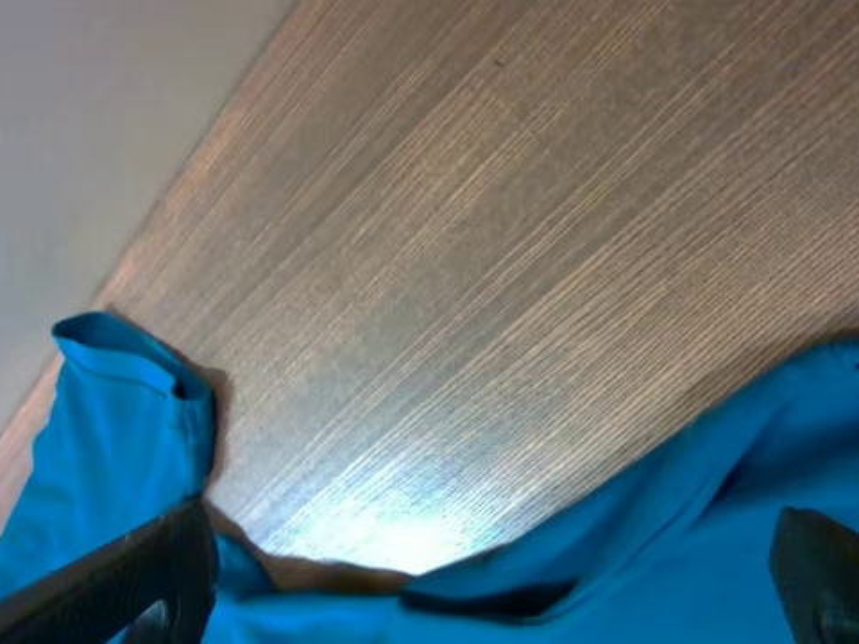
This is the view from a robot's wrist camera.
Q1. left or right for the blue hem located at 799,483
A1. right

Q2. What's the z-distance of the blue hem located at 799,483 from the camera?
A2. 21.8 cm

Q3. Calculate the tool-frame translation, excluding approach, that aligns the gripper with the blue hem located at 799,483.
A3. right: 11.0 cm, down: 7.6 cm

